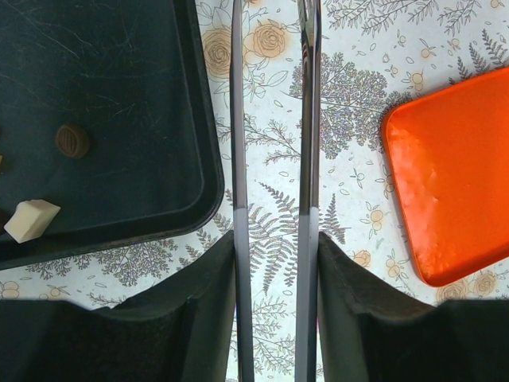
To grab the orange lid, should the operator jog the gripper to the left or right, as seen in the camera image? right
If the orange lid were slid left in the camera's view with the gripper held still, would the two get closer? yes
